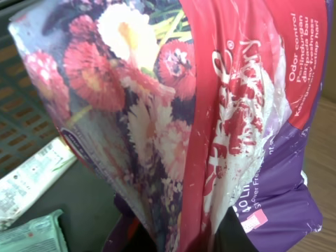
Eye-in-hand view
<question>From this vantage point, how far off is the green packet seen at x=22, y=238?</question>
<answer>37 cm.</answer>
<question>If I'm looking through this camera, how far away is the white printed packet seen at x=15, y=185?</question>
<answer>38 cm.</answer>
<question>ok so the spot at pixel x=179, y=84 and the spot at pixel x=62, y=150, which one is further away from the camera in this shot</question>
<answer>The spot at pixel x=62, y=150.</answer>
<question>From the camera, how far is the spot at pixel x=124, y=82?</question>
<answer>6 cm.</answer>
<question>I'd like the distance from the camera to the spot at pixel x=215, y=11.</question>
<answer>6 cm.</answer>
